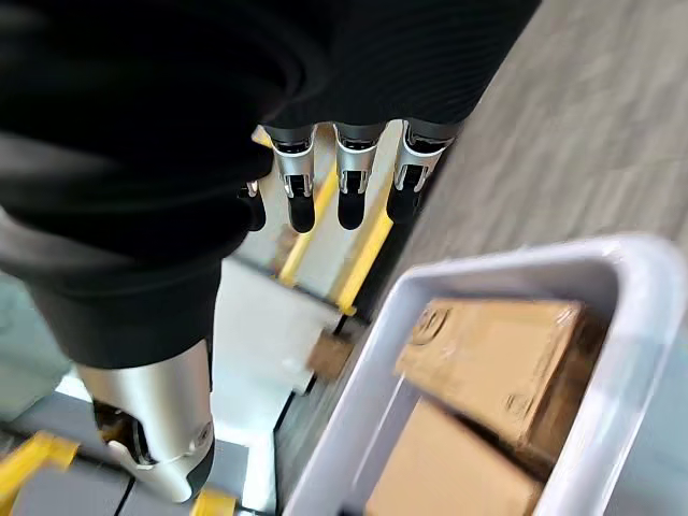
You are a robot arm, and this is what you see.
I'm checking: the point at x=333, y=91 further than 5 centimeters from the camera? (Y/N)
Y.
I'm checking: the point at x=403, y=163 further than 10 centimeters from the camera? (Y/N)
Y.
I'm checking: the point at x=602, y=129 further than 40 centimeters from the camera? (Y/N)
Y.
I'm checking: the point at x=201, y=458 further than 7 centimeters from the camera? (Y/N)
Y.
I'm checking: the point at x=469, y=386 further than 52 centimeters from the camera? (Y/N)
N.
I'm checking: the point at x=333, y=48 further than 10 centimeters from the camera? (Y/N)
N.
